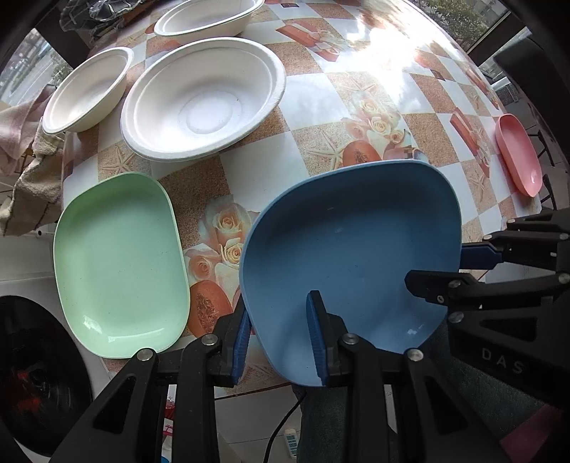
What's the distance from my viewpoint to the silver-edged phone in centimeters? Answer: The camera can't see the silver-edged phone from here.
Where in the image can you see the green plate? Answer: (118, 263)
